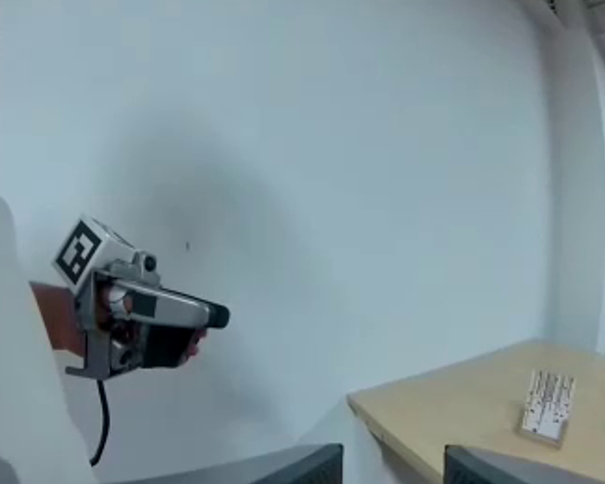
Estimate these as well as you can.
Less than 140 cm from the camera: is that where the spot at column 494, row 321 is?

yes

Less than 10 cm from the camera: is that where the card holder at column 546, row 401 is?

no

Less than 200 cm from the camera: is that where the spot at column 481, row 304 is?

yes

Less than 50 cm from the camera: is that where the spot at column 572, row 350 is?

no

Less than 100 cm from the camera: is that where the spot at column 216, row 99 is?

yes

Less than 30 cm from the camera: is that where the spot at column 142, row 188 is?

no

